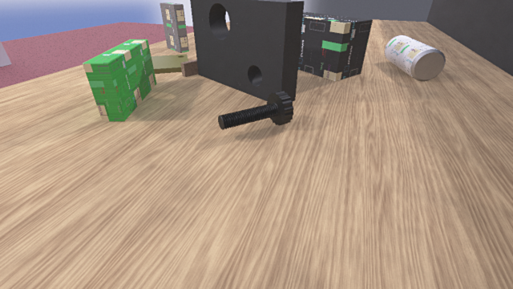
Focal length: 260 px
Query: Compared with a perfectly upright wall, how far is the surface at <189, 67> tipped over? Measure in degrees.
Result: 0 deg
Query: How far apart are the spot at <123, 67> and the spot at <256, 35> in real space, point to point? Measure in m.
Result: 0.167 m
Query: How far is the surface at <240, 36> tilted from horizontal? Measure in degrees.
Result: 90 deg
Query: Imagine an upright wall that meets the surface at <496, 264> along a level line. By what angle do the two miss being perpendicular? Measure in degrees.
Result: 0 deg
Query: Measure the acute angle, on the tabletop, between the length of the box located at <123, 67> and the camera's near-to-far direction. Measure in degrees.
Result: 2 deg
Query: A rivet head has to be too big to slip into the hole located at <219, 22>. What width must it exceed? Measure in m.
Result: 0.048 m
